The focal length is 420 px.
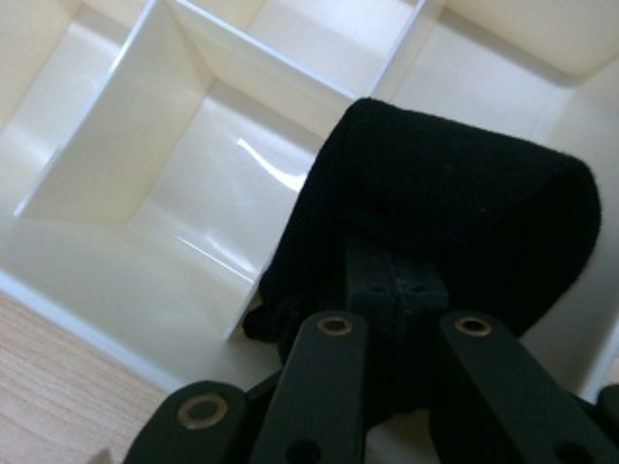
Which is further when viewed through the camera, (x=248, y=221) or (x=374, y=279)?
(x=248, y=221)

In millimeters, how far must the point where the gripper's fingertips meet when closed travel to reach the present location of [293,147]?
55

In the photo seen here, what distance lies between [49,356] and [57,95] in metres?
0.092

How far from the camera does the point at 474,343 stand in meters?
0.064

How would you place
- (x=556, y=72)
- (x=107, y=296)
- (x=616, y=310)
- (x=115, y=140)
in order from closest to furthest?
(x=616, y=310)
(x=107, y=296)
(x=115, y=140)
(x=556, y=72)

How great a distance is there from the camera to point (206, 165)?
0.149 m

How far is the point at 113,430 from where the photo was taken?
14.9 centimetres

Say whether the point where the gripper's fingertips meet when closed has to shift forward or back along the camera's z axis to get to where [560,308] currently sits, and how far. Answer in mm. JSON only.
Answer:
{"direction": "back", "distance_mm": 30}

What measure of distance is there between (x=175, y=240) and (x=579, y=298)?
121mm

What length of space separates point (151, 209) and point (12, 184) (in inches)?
1.70

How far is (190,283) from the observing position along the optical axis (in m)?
0.140

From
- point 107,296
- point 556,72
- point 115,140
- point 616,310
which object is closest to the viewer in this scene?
point 616,310

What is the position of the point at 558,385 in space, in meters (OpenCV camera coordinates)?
(0.033, 0.021, 0.054)

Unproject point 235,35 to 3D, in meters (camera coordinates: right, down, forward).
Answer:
(-0.017, -0.046, 0.101)

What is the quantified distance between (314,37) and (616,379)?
158 millimetres

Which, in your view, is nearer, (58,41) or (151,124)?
(151,124)

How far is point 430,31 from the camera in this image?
141 mm

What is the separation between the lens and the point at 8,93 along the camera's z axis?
0.150 meters

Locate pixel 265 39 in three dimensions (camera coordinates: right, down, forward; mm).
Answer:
(-15, -68, 151)

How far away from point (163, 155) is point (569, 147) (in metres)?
0.132

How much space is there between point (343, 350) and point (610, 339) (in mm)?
43

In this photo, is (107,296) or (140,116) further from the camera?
(140,116)

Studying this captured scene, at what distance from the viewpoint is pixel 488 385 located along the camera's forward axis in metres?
0.055

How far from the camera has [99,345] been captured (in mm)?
69

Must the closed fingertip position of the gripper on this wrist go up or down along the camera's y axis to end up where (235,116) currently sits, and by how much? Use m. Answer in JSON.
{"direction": "up", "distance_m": 0.046}

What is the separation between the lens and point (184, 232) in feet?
0.486

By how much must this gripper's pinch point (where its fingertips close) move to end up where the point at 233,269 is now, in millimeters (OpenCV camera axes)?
(-43, 6, 35)
